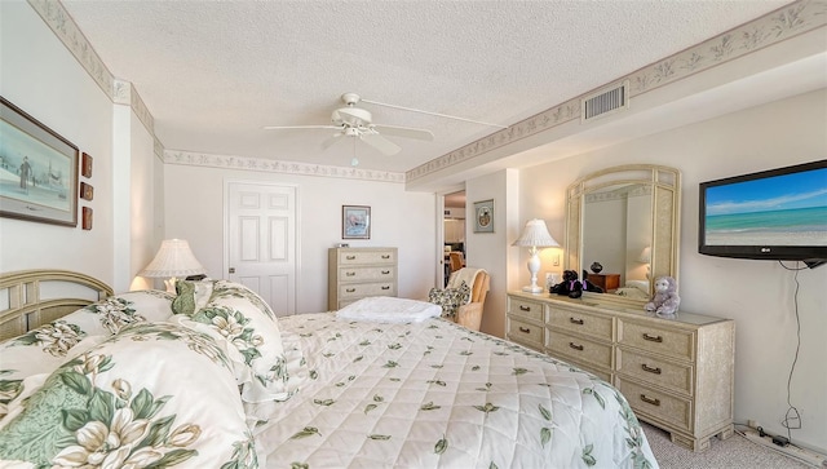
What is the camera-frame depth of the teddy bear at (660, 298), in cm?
235.7
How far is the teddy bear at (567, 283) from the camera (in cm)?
308.6
